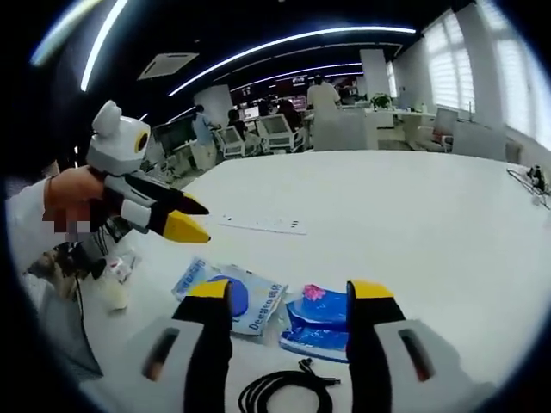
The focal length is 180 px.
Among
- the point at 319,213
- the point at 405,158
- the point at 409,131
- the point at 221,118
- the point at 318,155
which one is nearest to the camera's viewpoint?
the point at 319,213

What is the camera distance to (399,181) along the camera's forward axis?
49.6 centimetres

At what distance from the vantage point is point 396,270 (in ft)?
0.835

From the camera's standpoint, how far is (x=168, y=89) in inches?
144.91

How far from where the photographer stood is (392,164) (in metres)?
0.614

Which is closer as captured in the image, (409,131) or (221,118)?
(409,131)

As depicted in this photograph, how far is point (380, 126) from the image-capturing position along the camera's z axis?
4.548 m

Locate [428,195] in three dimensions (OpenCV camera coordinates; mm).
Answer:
(408, -13, 400)

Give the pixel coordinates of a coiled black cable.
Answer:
(279, 391)

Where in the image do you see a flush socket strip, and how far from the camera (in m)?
(263,224), 0.453 m

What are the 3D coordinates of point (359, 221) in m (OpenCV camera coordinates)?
(0.169, 0.048, 0.389)

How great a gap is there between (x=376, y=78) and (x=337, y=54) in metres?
1.425

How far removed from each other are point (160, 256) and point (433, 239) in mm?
678

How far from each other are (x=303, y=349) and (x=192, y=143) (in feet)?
15.475

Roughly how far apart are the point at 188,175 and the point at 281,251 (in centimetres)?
445.8

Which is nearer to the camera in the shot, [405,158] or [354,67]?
[405,158]

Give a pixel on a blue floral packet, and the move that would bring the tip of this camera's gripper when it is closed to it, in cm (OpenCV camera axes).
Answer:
(321, 323), offset (3.6, 10.5, 6.5)

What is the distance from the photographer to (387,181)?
20.32 inches

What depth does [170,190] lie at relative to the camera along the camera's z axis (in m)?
0.220

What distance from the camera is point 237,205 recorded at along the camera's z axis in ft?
1.884
